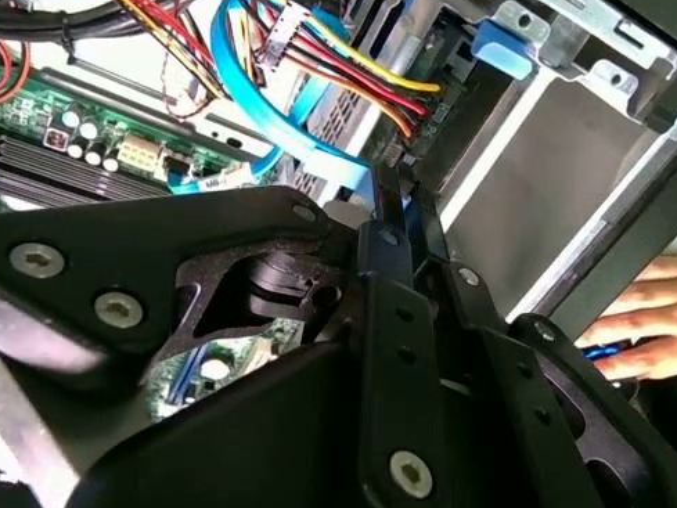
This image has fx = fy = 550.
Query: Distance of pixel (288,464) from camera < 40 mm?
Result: No.
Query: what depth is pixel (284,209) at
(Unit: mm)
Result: 111 mm.
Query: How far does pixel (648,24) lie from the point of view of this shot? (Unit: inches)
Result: 5.3 in.
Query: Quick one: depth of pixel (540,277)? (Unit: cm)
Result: 18.7 cm.
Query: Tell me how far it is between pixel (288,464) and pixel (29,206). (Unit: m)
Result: 0.298 m.
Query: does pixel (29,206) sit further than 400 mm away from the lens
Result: No.
